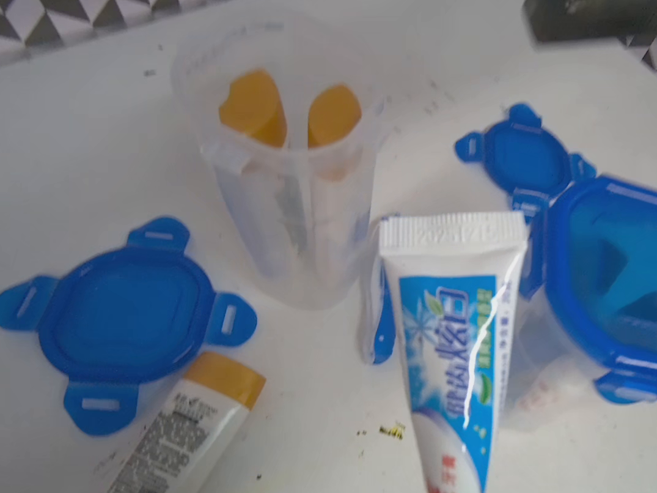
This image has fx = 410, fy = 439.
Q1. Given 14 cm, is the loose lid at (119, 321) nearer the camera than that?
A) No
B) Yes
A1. A

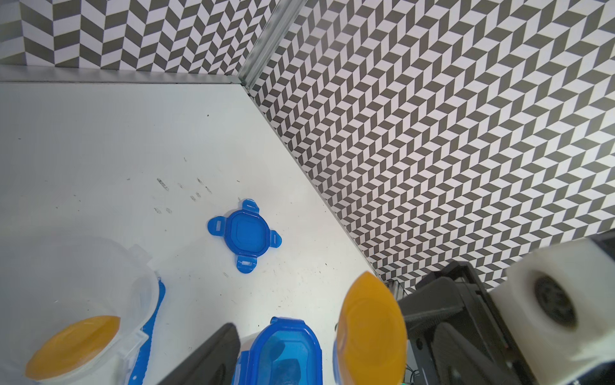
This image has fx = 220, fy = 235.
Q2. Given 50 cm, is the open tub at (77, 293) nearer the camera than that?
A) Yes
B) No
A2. A

